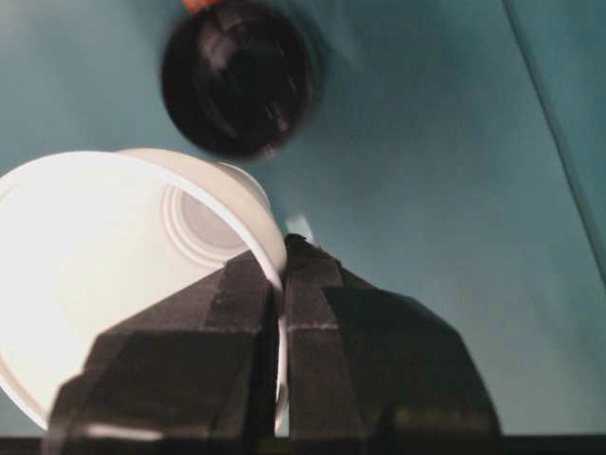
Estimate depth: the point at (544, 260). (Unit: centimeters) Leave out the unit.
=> 35.3
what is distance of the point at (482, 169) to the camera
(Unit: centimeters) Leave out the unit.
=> 34.5
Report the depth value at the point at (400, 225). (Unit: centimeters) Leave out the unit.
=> 36.0
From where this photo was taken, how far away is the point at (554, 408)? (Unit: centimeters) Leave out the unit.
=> 37.6
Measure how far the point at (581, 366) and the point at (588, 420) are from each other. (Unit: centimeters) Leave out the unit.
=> 4.0
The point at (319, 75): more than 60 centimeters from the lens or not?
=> No.
